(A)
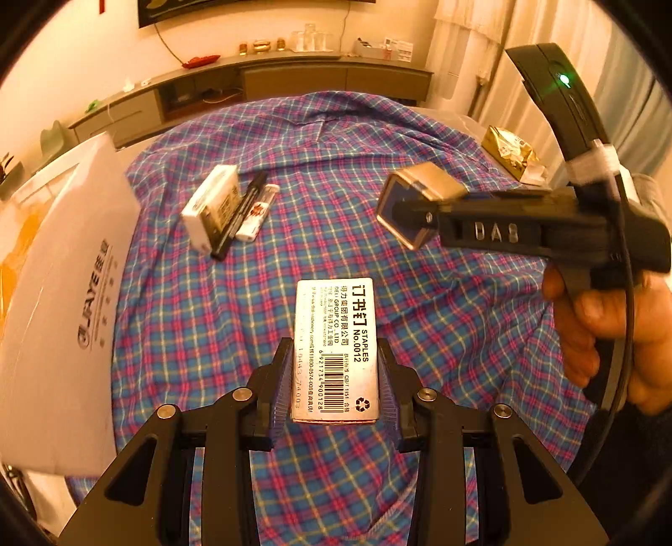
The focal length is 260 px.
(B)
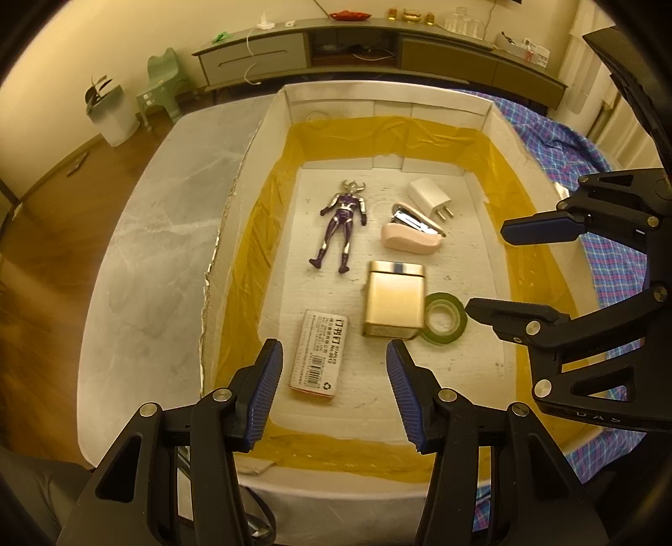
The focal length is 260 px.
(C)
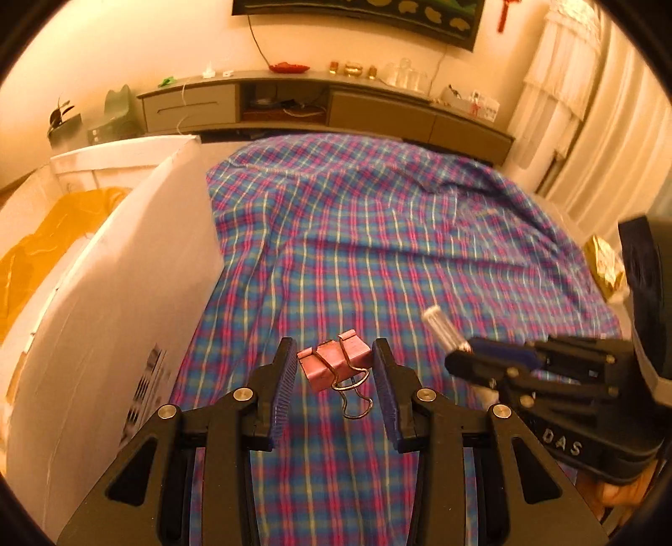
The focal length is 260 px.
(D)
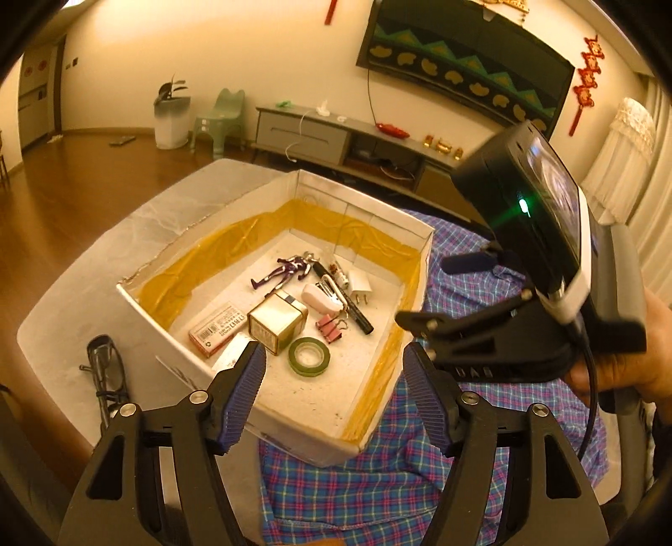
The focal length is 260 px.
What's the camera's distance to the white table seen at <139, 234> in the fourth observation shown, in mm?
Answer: About 366 millimeters.
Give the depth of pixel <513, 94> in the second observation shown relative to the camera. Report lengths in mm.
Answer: 1020 millimeters.
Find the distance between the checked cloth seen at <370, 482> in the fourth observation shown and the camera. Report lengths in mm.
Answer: About 189 millimeters.
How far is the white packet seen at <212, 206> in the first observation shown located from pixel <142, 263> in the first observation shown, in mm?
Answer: ~106 millimeters
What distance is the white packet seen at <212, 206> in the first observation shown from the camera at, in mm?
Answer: Somewhere near 202 millimeters.
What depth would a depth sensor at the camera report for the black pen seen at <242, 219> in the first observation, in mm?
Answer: 246 millimeters, roughly.
